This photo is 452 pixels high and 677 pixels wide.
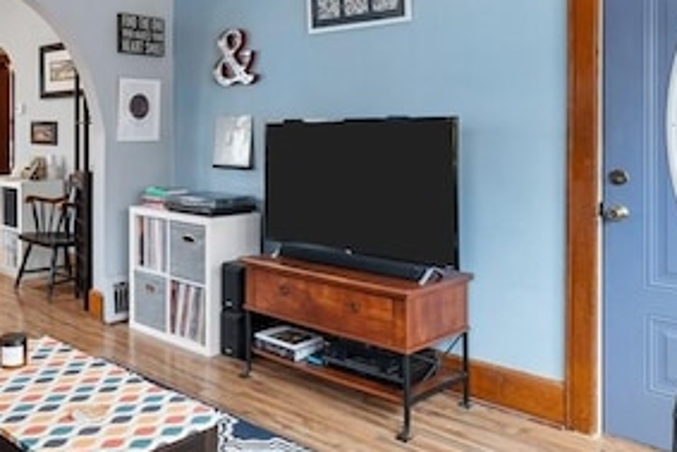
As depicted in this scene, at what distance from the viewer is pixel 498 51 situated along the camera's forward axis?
3.12 meters

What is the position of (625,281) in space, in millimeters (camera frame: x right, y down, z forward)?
(1053, 186, 2995)

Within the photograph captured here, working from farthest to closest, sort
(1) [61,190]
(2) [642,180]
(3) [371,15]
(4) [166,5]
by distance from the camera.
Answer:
(1) [61,190] > (4) [166,5] > (3) [371,15] > (2) [642,180]

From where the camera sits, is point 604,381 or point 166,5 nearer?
point 604,381

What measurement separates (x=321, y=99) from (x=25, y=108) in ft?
11.3

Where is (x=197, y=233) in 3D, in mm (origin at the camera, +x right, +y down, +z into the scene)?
(-780, 36, 3743)

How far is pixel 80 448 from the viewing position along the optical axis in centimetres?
166

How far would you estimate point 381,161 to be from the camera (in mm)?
3174

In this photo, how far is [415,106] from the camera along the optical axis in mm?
3392

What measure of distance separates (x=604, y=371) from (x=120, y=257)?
2658mm

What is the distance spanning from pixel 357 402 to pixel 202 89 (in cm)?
212

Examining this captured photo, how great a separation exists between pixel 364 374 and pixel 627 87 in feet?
5.08

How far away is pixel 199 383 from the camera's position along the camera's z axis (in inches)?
132

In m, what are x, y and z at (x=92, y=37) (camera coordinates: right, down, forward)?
(-1.47, -1.13, 3.87)

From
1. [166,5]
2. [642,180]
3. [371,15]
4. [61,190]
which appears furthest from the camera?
[61,190]

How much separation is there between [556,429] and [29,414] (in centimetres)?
215

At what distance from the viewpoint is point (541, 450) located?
294 centimetres

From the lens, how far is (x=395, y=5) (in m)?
3.36

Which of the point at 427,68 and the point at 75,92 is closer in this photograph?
the point at 427,68

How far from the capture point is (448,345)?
3.43m

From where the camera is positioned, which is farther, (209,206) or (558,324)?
(209,206)

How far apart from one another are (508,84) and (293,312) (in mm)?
1370

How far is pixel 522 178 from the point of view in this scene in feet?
10.3
